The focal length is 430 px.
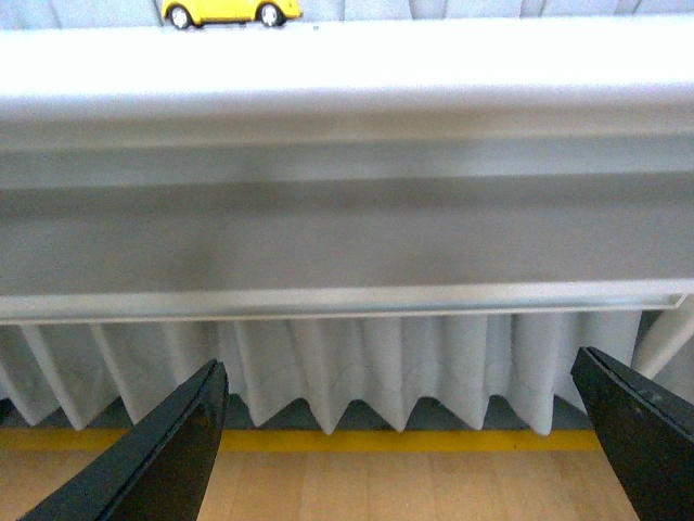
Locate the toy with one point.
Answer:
[230,12]

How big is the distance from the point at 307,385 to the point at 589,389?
0.74 meters

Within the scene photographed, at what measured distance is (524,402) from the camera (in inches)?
30.19

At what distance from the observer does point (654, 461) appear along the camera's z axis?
7.7 cm

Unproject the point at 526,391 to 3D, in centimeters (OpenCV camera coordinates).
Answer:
(32.2, 22.6, 77.2)

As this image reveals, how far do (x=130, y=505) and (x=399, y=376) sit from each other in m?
0.75

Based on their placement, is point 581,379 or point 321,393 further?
point 321,393

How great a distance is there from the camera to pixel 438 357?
799mm

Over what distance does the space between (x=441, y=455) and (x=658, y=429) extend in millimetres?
760

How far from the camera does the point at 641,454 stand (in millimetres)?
80

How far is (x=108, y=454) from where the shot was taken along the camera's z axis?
70 millimetres

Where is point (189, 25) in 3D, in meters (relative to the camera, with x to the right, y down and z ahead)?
(-0.180, -0.274, 0.488)

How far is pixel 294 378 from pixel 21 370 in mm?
519

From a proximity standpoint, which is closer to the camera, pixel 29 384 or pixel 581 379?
pixel 581 379

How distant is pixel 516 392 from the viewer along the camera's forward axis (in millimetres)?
778

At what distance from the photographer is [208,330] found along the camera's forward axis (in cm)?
79.3

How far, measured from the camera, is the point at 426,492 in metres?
0.73

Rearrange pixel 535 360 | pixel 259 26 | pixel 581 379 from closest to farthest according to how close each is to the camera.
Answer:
pixel 581 379, pixel 259 26, pixel 535 360
